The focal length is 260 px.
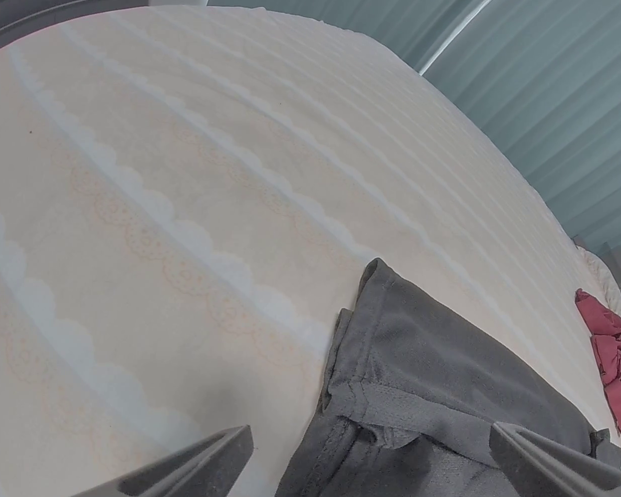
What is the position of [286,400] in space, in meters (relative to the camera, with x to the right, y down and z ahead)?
(-0.014, 0.068, 0.108)

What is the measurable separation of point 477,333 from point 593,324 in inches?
23.69

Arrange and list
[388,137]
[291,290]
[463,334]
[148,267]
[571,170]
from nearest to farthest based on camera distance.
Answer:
[148,267], [291,290], [463,334], [388,137], [571,170]

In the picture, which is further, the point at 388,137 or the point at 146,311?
the point at 388,137

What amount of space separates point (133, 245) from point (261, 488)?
0.126 meters

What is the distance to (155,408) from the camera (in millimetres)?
86

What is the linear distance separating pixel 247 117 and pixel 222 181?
0.301 feet

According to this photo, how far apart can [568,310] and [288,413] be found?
611 millimetres

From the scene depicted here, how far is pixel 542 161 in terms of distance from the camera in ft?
3.581

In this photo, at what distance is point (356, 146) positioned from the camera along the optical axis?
282 mm

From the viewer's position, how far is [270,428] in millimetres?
97

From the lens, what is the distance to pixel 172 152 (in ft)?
0.556

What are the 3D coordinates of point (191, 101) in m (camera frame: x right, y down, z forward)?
(-0.105, -0.128, 0.212)

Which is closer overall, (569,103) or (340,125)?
(340,125)

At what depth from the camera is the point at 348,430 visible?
0.102 metres

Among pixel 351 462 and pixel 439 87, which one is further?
pixel 439 87

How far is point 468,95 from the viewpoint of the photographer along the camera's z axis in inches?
45.68

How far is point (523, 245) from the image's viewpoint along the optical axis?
398 millimetres

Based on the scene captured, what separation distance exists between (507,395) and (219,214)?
25.3 centimetres

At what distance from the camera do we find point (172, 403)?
0.090 meters

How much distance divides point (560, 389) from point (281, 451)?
1.206 ft

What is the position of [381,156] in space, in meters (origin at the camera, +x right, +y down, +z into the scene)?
(0.079, -0.109, 0.295)

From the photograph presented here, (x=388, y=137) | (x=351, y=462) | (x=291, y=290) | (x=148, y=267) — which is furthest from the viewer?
(x=388, y=137)
